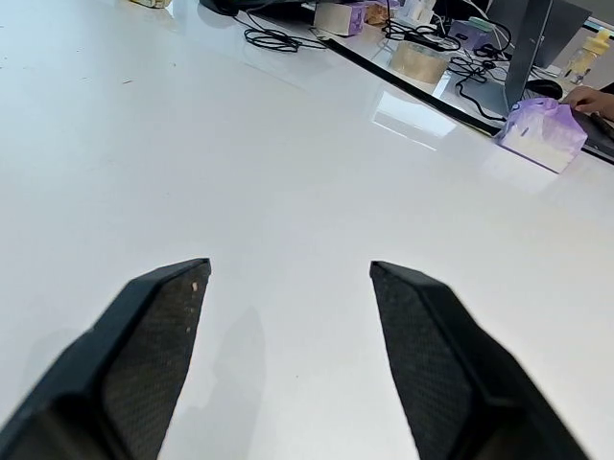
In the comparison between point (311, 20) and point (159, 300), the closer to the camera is point (159, 300).
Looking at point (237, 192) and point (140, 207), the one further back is point (237, 192).
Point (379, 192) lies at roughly 28.1 centimeters from the camera.
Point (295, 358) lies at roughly 15.2 centimeters from the camera.
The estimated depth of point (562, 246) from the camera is 29.2 centimeters.
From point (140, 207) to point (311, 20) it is 72.2 centimeters.
